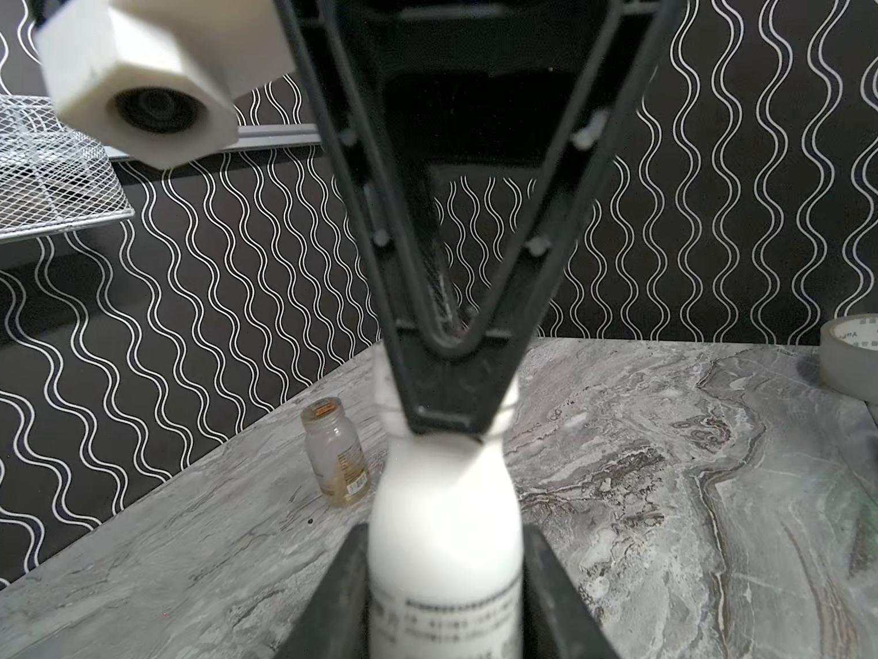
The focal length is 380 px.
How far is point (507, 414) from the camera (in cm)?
7.5
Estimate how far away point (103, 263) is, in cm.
49.5
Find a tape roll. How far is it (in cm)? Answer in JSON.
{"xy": [875, 359], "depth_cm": 34.2}
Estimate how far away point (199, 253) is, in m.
0.58
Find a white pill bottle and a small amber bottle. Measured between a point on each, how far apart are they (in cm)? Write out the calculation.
White pill bottle: pixel (445, 536), depth ~ 7.1 cm
Small amber bottle: pixel (335, 453), depth ~ 37.1 cm
Difference across the image ~ 13.6 cm
Depth difference = 37.1 - 7.1 = 30.0 cm
Total distance = sqrt(difference across the image**2 + depth difference**2) = sqrt(13.6**2 + 30.0**2) = 32.9 cm
